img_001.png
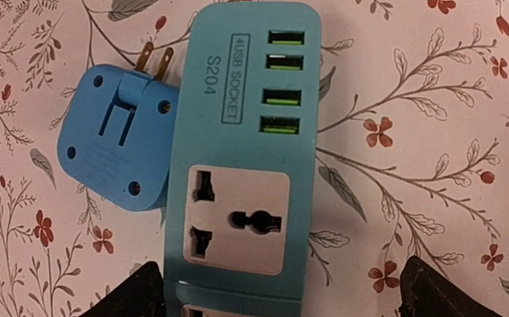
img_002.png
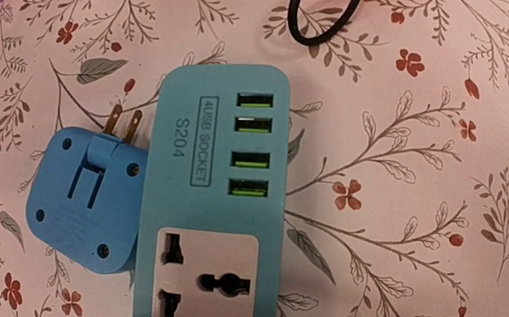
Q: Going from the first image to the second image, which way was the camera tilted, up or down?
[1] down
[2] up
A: [2]
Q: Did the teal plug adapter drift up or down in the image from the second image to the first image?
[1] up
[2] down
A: [1]
